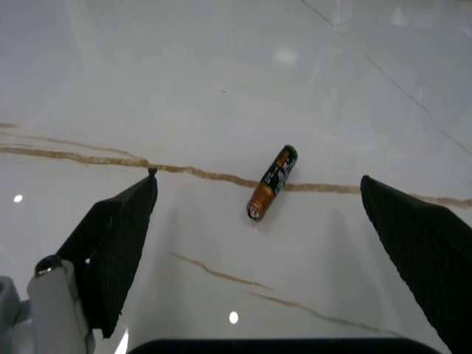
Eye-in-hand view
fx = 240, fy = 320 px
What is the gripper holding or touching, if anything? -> The gripper does not appear to be holding anything.
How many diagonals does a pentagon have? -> A pentagon has five diagonals.
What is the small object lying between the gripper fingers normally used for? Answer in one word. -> Power
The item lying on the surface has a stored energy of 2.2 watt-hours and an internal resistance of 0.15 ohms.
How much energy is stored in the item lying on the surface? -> 2.2 watt-hours
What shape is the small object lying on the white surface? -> It is a cylinder.
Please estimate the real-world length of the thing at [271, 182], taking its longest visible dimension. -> 43 mm
